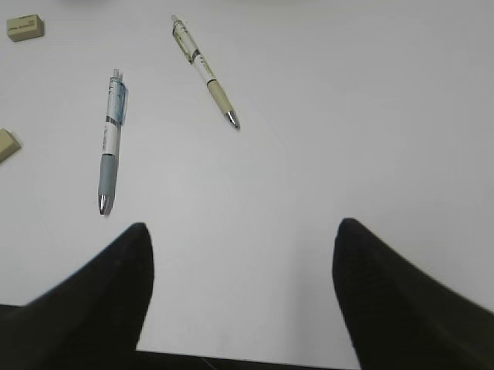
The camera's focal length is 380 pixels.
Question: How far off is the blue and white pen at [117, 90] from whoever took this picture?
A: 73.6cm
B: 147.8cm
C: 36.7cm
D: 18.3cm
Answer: C

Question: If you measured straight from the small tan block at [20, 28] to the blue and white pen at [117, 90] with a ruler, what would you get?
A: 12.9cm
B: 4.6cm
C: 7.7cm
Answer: A

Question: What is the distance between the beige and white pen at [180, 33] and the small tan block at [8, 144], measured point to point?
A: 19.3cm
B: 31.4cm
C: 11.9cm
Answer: A

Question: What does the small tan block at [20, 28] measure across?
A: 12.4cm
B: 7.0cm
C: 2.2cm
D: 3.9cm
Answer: C

